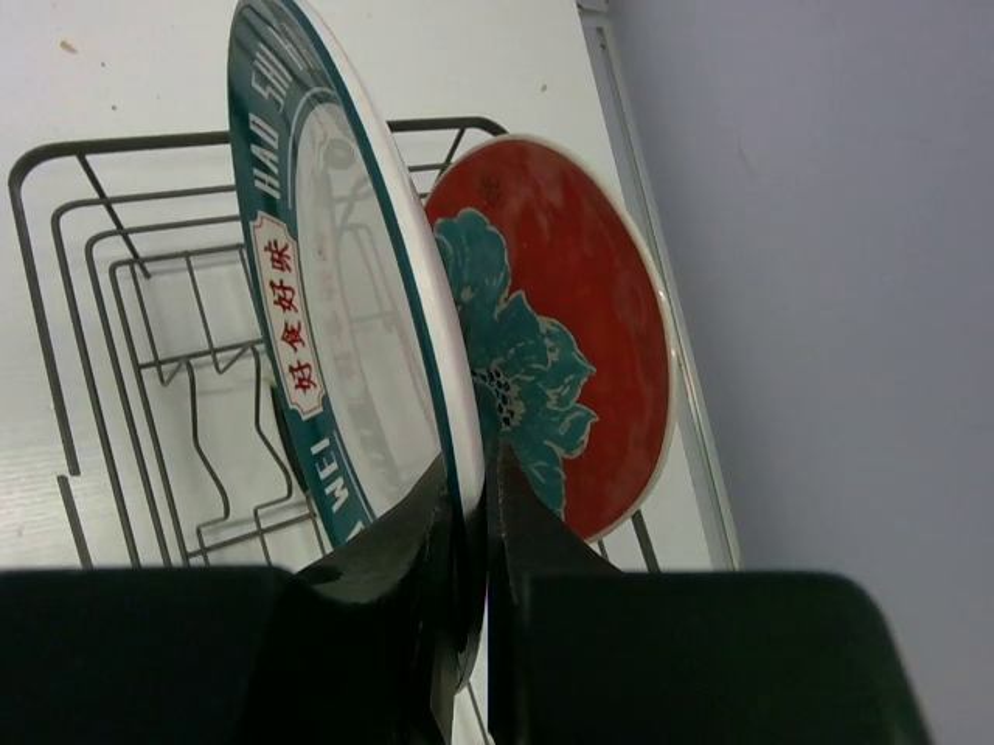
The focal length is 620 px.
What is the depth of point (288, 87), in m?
0.176
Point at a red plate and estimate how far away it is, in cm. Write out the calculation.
Pixel: (556, 287)
Edges: (517, 136), (614, 527)
Span in the image = √((614 - 517)² + (527 - 136)²) = 403 px
Actual span ≈ 19.0 cm
Depth = focal length · actual span / span in the image = 620 · 19.0 / 403 = 29.2 cm
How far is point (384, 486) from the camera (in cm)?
22.6
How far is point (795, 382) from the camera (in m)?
0.481
